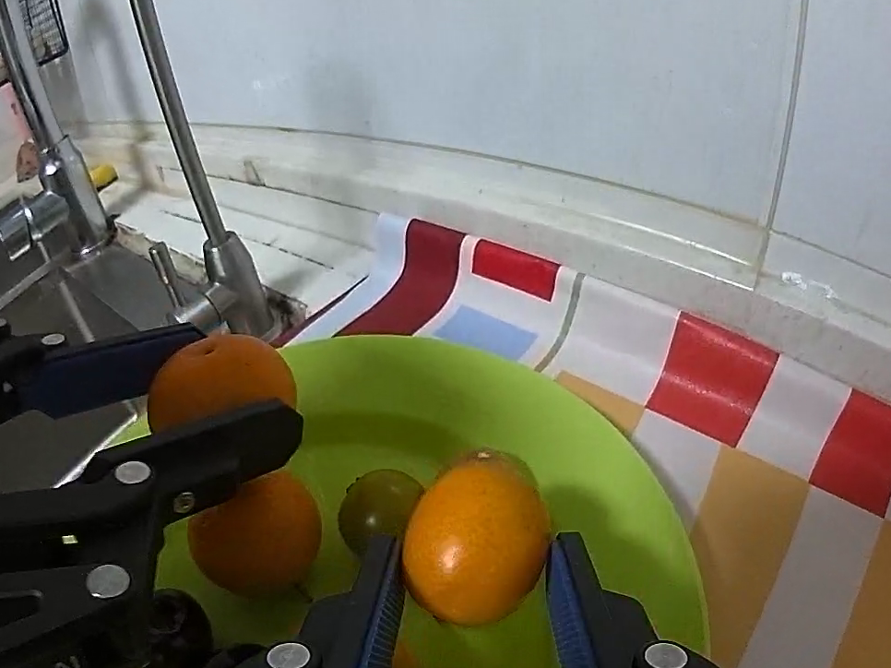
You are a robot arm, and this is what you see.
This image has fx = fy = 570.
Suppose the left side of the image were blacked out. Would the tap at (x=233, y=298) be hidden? yes
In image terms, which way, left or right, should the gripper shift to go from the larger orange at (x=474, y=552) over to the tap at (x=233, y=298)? left
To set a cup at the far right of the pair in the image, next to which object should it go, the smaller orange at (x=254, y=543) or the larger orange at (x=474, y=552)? the larger orange
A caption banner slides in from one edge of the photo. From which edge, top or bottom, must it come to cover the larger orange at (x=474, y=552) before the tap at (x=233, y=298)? bottom
